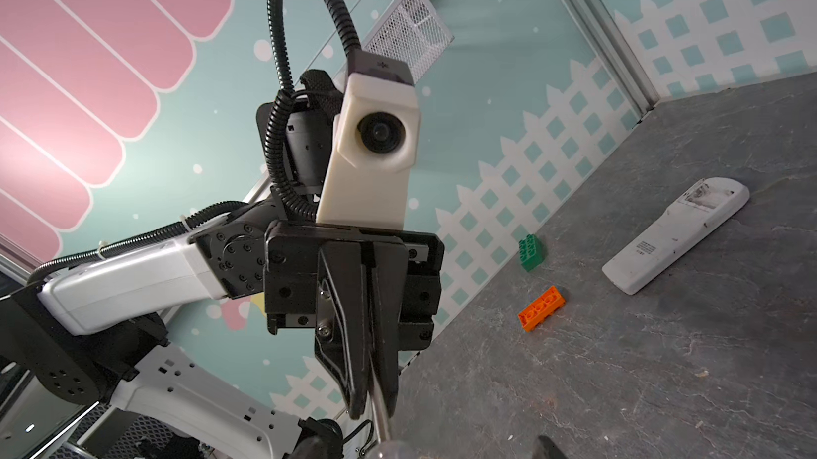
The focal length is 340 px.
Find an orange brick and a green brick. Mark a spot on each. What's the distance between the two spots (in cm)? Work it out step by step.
Orange brick: pixel (550, 300), depth ≈ 44.6 cm
Green brick: pixel (531, 247), depth ≈ 55.8 cm
Gap across the image ≈ 7.5 cm
Depth gap = 55.8 − 44.6 = 11.2 cm
Total distance = √(gap across the image² + depth gap²) = √(7.5² + 11.2²) = 13.5 cm
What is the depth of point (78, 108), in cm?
56.8
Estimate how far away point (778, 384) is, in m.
0.228
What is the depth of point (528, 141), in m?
0.662
